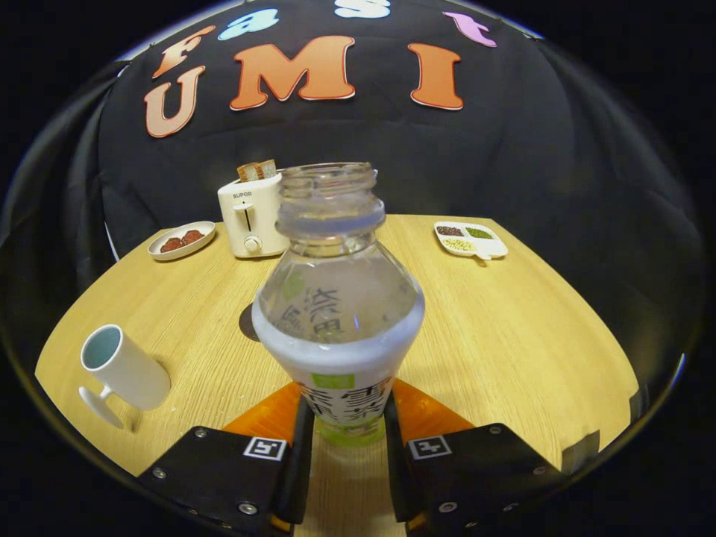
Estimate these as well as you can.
Prompt: How far off is the wooden table located at column 522, row 335 from whoever took this picture? Tell me briefly.
Response: Depth: 24.8 cm.

Prompt: which one closer to camera, the white toaster located at column 251, row 217 or the dark round coaster located at column 246, row 325? Tell me briefly.
Response: The dark round coaster, I think.

Prompt: The spot at pixel column 225, row 267 or the spot at pixel column 371, row 107: which one is farther away from the camera? Tell me briefly.
Response: The farther one is the spot at pixel column 371, row 107.

Prompt: Quick check: how far is the dark round coaster located at column 246, row 325 from the wooden table located at column 522, row 335? Tell me briefly.
Response: About 34.6 cm.

Prompt: Would the spot at pixel column 496, row 250 be farther from the viewpoint than the spot at pixel column 291, row 434?
Response: Yep.

Prompt: Which is nearer to the camera, would you say: the spot at pixel column 271, row 211 or the spot at pixel column 198, row 223? Tell me briefly.
Response: The spot at pixel column 271, row 211 is nearer the lens.

Prompt: I'd like to know the distance between the spot at pixel column 371, row 107 and the spot at pixel column 271, row 211. Tell me briefly.
Response: About 40.3 cm, straight-line.

